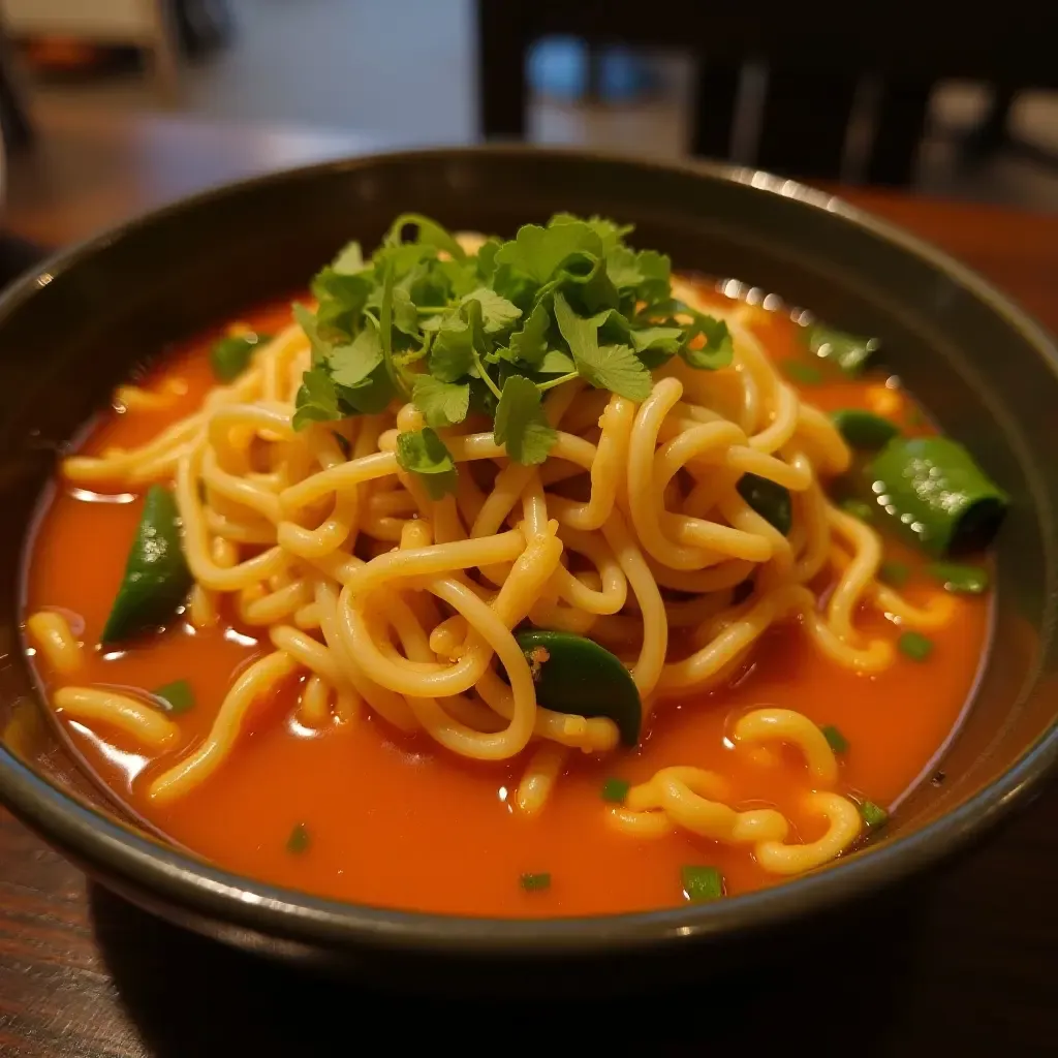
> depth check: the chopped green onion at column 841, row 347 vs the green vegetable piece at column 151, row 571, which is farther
the chopped green onion
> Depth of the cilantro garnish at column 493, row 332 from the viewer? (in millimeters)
243 mm
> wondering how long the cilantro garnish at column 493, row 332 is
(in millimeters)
63 mm
